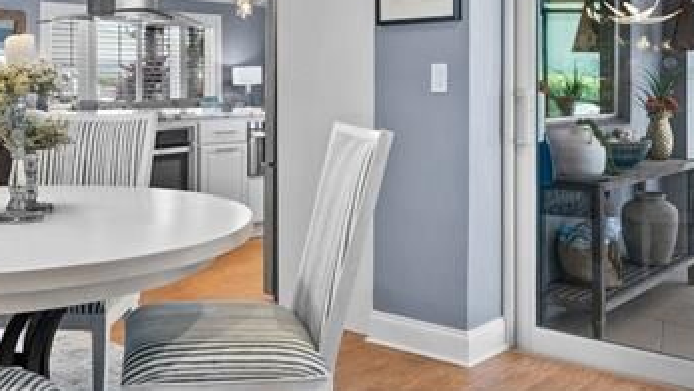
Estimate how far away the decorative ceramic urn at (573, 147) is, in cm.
350.2
